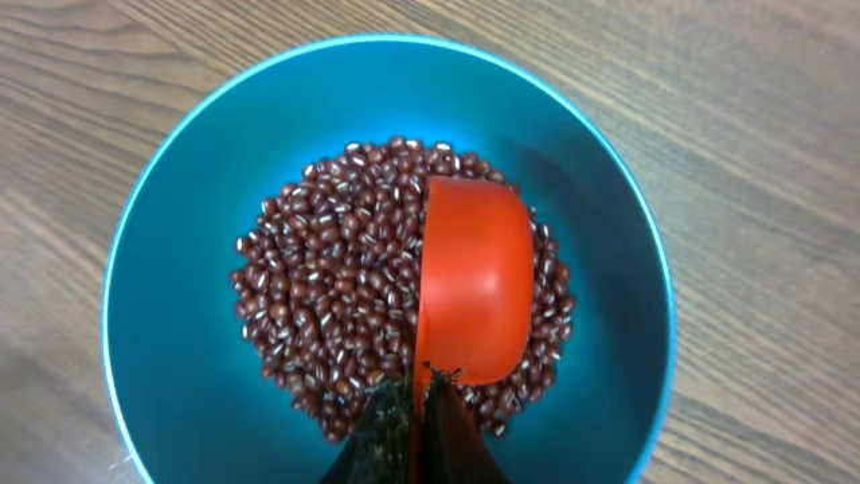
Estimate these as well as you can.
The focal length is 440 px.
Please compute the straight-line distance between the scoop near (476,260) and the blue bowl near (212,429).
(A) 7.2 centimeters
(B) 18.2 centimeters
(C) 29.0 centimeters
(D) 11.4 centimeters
D
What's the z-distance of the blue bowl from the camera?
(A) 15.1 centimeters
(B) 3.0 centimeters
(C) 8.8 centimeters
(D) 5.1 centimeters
A
